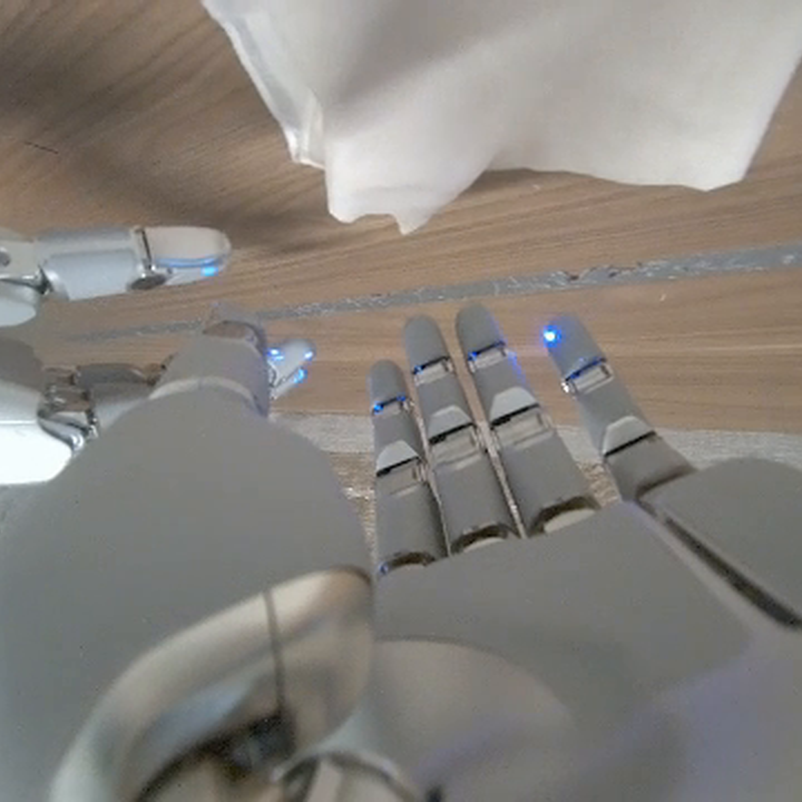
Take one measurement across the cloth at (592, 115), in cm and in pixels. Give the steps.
Actual span ≈ 19.9 cm
Opposite edges: (275, 115), (769, 115)
Apparent span = 769 - 275 = 494 px
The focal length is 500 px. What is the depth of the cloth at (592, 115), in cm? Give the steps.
Depth = focal length · actual span / apparent span = 500 · 19.9 / 494 = 20.1 cm
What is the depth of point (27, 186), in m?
0.340
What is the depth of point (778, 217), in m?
0.230
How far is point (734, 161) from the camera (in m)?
0.193
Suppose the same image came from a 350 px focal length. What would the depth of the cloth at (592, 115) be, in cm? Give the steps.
Depth = focal length · actual span / apparent span = 350 · 19.9 / 494 = 14.1 cm
